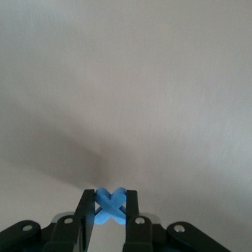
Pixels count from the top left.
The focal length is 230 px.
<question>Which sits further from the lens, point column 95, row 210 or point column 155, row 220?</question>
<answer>point column 155, row 220</answer>
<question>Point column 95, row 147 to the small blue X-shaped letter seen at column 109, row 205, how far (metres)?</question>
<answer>0.052 meters</answer>
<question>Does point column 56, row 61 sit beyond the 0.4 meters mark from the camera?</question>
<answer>nope</answer>
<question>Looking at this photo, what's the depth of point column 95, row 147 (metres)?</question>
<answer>0.188 meters</answer>
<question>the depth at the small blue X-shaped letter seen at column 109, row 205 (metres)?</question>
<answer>0.155 meters</answer>
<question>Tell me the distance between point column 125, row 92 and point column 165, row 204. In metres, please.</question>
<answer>0.103 meters</answer>
